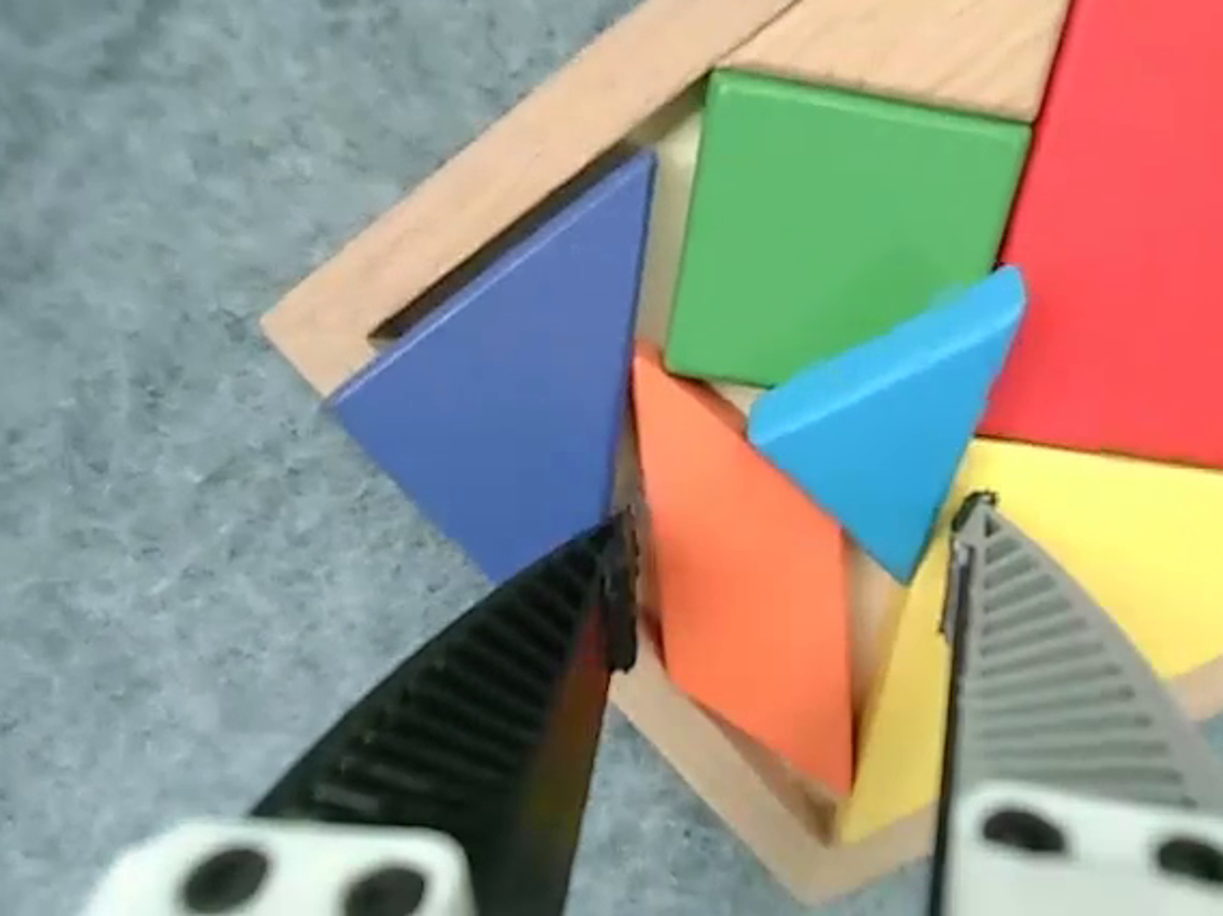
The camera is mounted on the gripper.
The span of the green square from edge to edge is 1.3 in.
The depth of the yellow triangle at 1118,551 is 4.8 in.
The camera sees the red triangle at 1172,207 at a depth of 4.2 in.
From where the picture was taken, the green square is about 4.3 in away.
